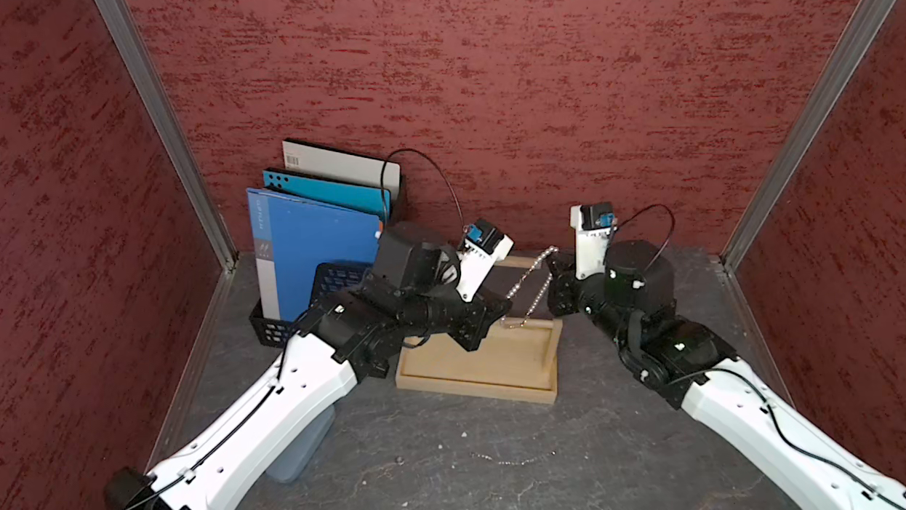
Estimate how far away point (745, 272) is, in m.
1.241
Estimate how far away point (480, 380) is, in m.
1.012
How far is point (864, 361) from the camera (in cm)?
87.0
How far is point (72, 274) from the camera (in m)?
0.768
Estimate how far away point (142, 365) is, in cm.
93.0
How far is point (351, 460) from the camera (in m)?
0.921
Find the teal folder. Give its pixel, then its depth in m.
(352, 197), 0.948 m
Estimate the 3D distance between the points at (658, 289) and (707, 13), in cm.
58.6
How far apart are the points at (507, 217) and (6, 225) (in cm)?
86.2
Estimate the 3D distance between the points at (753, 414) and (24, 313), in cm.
86.0
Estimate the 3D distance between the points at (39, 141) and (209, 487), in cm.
59.0
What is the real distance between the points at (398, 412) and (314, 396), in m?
0.518
